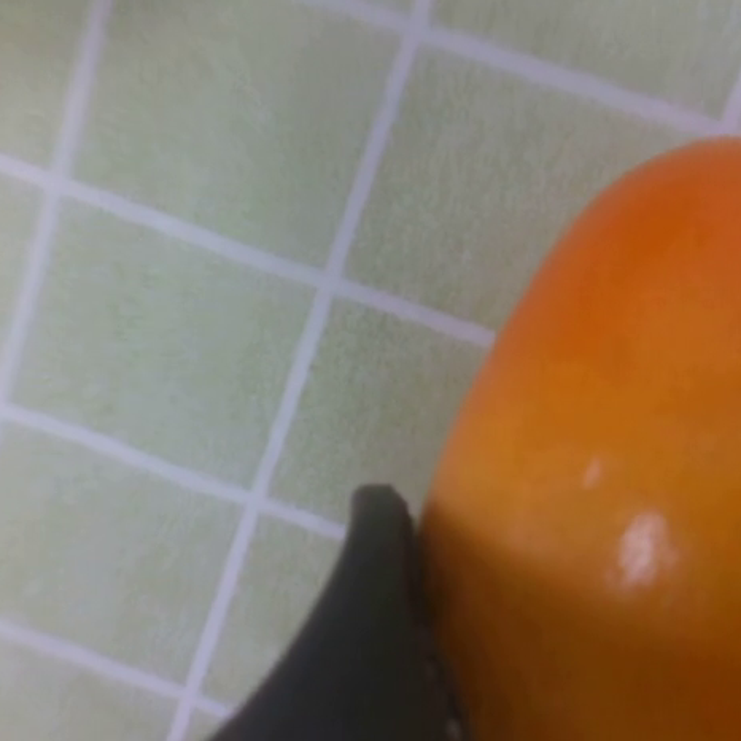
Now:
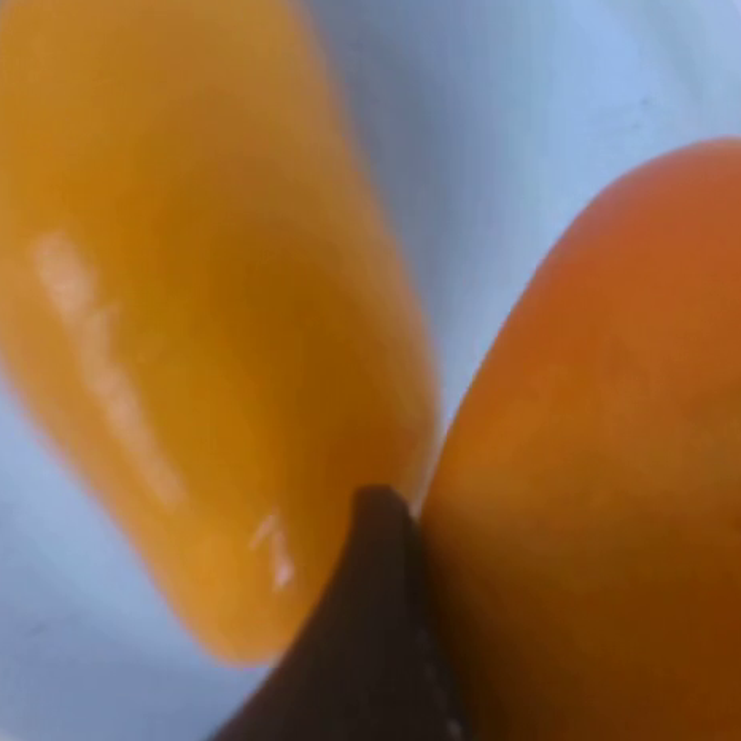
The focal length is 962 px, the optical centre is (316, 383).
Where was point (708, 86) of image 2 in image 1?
out of view
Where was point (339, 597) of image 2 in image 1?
on the gripper
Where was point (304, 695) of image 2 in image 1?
on the gripper
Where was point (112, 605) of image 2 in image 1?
out of view
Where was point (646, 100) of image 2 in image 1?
out of view
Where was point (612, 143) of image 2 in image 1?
out of view
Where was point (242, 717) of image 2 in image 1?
on the gripper
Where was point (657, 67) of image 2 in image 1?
out of view
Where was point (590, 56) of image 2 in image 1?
out of view
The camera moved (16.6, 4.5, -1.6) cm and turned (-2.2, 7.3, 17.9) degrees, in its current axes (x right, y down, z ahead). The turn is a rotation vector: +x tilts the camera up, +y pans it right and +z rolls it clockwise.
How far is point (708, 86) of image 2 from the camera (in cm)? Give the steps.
Match in image 1: out of view, so can't triangulate
Depth by eye ≈ 19.9 cm
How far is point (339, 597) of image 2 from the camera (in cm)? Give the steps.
Match in image 1: it moves with the camera, so can't triangulate
Depth by eye ≈ 8.8 cm
